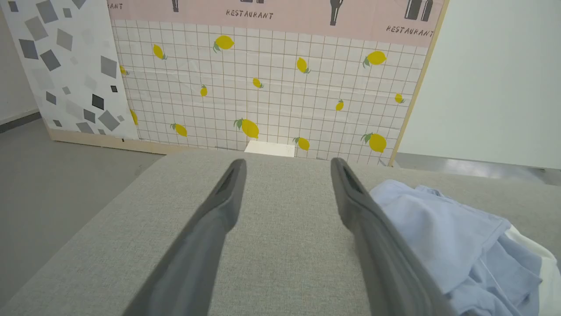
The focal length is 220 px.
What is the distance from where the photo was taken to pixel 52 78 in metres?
0.94

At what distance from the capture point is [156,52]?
86.1 cm

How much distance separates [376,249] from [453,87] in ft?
4.24

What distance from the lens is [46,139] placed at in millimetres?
1139

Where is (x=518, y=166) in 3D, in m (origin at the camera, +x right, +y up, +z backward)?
(1.393, -0.102, -1.176)

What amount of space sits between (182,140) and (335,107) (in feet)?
2.45

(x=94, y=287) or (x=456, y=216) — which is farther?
(x=456, y=216)

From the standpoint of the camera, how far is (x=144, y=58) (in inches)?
34.34

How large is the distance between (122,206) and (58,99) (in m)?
1.11

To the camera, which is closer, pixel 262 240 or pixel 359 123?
pixel 262 240

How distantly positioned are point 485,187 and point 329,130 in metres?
0.59

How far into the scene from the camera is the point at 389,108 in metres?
0.89

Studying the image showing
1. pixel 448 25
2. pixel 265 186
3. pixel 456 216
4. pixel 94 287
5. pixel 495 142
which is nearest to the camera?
pixel 94 287

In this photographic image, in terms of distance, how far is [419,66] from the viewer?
0.81 meters

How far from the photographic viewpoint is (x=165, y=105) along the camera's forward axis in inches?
38.14

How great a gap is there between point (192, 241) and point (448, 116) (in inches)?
53.54

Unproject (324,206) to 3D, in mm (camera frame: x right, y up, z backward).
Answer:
(71, -90, -339)

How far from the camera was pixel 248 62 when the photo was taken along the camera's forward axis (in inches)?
33.73

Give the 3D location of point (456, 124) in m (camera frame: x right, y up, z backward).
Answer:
(0.919, 0.130, -1.091)

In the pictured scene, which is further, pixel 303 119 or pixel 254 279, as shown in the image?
pixel 303 119

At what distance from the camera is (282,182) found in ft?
1.28

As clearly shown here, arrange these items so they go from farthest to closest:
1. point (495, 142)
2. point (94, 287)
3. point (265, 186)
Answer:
point (495, 142) → point (265, 186) → point (94, 287)

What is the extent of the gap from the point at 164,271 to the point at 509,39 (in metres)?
1.45
